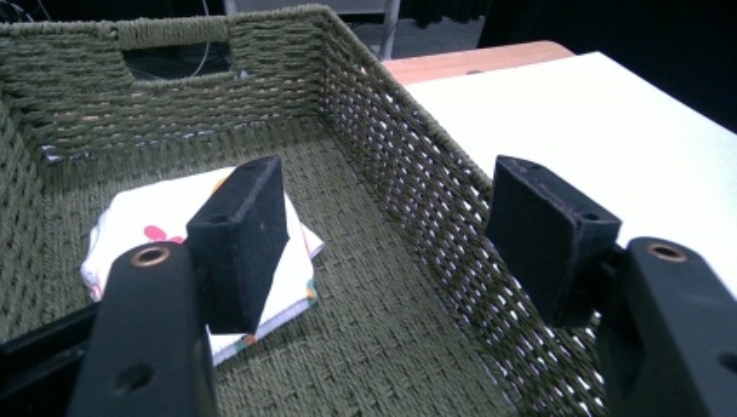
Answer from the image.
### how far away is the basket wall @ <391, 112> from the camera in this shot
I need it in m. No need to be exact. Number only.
0.28

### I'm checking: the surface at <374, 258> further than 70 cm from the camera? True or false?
false

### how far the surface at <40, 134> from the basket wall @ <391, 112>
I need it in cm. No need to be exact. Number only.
28

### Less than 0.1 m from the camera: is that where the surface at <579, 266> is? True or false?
true

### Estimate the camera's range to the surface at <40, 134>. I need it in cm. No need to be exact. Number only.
30

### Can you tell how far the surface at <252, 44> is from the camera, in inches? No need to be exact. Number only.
13

